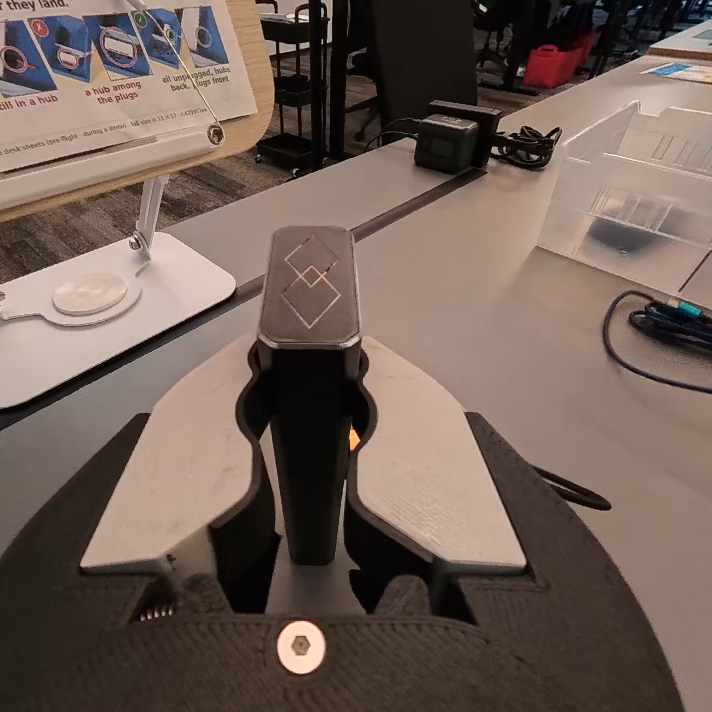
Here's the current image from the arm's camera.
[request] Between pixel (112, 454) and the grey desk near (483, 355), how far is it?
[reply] 11.8 inches
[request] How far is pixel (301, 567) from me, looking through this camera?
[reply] 8.1 inches
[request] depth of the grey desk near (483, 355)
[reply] 13.2 inches
